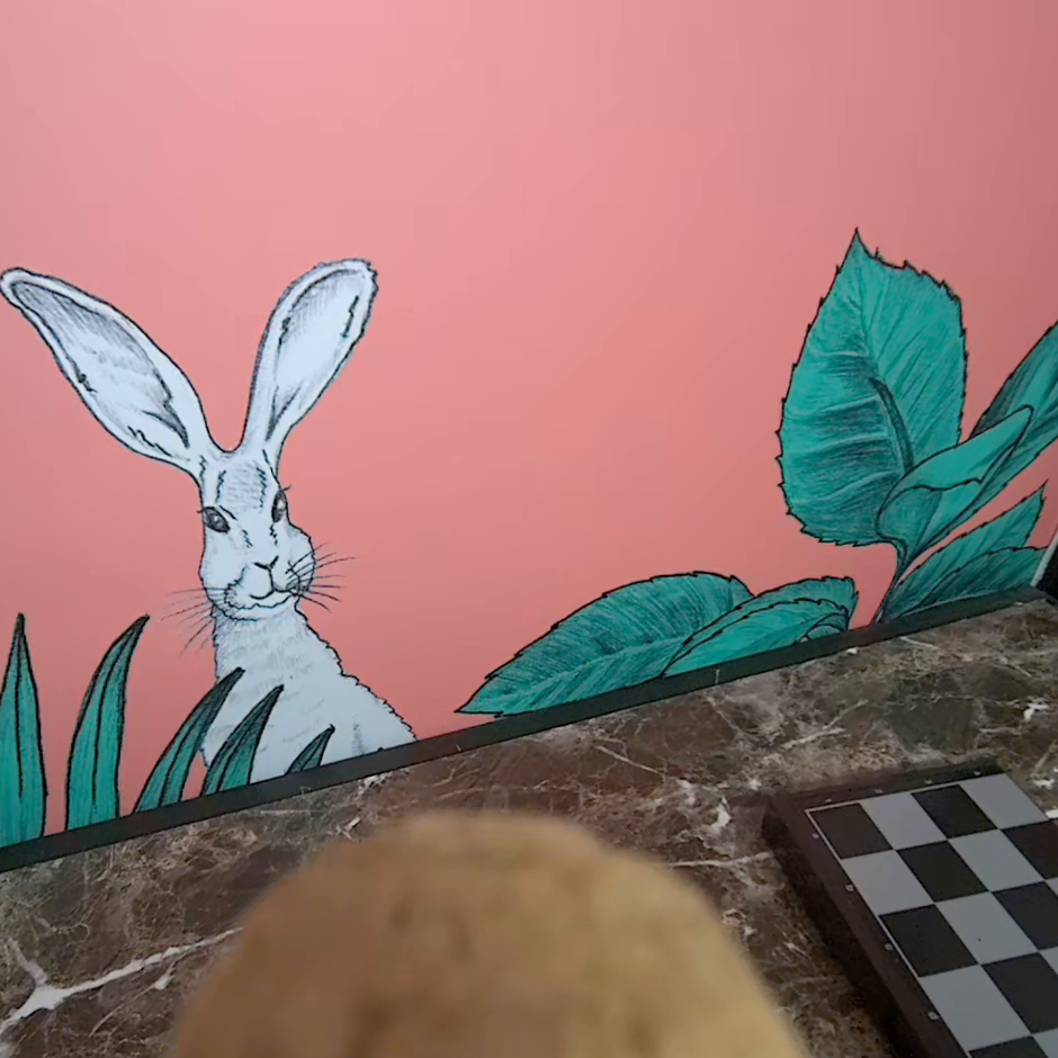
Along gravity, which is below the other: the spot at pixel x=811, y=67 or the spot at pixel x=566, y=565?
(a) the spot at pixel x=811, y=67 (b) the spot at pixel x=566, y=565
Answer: b
